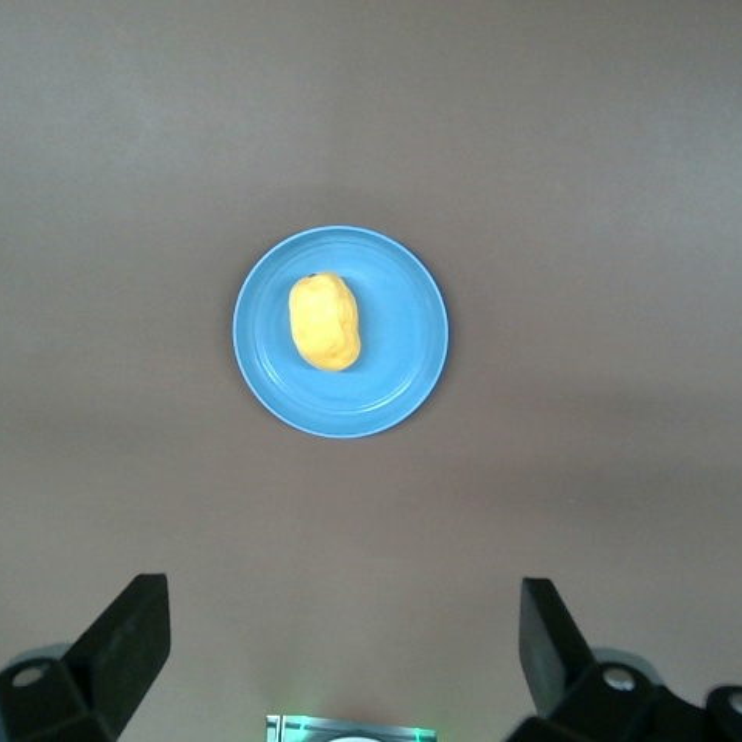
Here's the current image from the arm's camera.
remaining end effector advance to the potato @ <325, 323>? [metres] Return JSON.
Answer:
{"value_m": 0.371}
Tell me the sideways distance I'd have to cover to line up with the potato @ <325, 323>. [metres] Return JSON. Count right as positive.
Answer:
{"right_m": -0.043}
